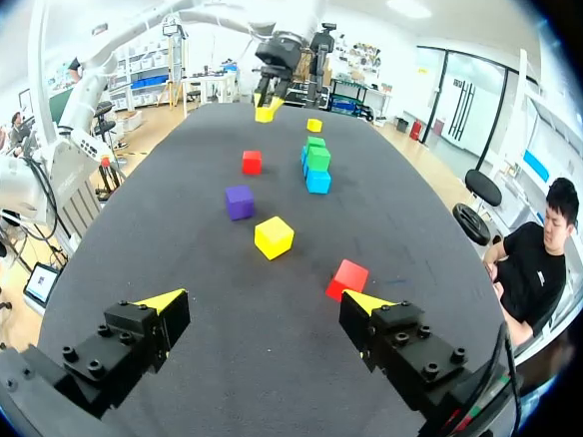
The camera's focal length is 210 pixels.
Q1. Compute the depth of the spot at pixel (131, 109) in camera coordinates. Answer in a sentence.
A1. The spot at pixel (131, 109) appears at a camera distance of 2.963 m.

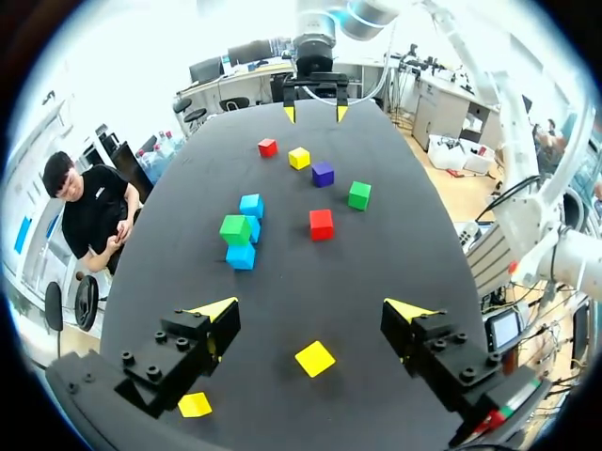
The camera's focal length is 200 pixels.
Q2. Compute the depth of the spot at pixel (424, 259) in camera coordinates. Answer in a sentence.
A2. The spot at pixel (424, 259) appears at a camera distance of 0.253 m.

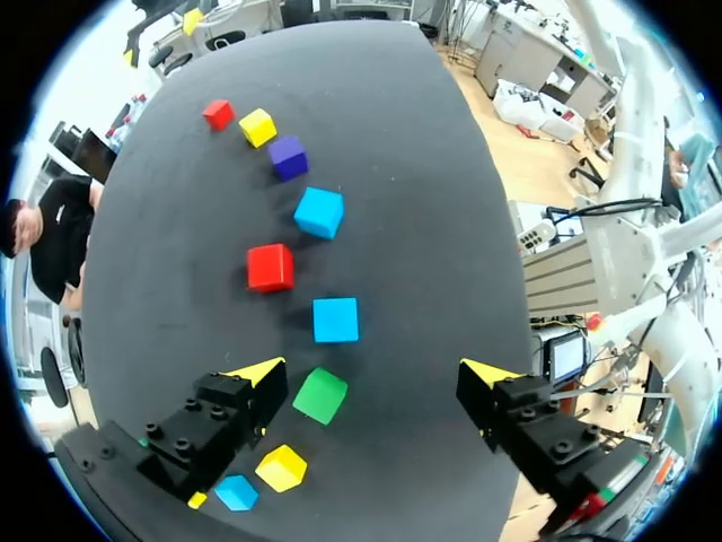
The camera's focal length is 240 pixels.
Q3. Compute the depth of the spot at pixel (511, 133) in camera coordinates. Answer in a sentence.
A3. The spot at pixel (511, 133) appears at a camera distance of 1.215 m.

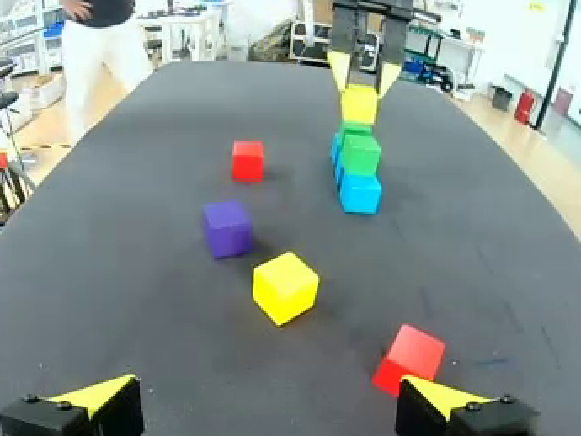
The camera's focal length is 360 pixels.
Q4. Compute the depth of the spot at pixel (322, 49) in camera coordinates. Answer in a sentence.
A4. The spot at pixel (322, 49) appears at a camera distance of 3.339 m.

